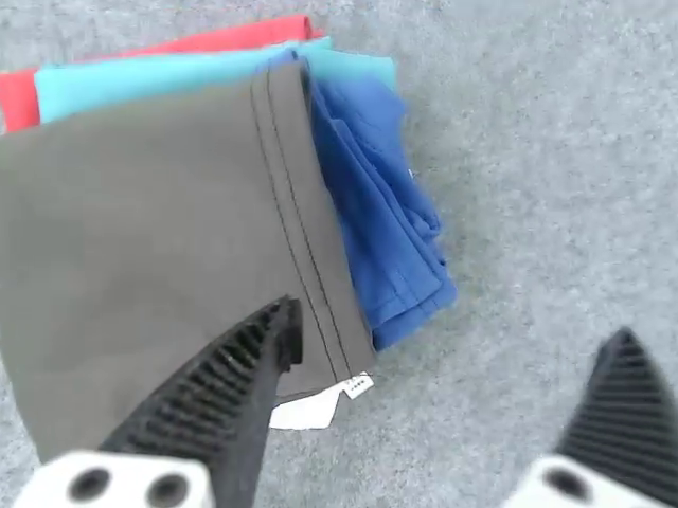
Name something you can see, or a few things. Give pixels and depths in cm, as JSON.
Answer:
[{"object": "dark grey shirt", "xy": [148, 243], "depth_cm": 19.0}]

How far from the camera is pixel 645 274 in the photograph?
304 mm

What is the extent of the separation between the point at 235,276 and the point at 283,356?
0.074 m

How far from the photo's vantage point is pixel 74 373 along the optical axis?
0.660 feet

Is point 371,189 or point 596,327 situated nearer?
point 371,189

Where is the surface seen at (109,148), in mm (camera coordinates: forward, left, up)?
(188, 87, 39)

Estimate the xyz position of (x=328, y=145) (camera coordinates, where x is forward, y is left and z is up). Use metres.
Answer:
(0.189, 0.002, 0.041)

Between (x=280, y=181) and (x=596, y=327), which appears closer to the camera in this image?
(x=280, y=181)

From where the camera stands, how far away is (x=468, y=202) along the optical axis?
293mm

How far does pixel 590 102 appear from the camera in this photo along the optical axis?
0.297 metres

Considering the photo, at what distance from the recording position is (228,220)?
0.606ft

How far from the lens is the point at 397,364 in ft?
0.930

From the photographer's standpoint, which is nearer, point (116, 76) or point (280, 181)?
point (280, 181)

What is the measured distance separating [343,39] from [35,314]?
21.1cm

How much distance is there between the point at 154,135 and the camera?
18.4 cm

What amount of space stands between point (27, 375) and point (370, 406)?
17.3 centimetres

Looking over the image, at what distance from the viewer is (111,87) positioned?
22.9cm
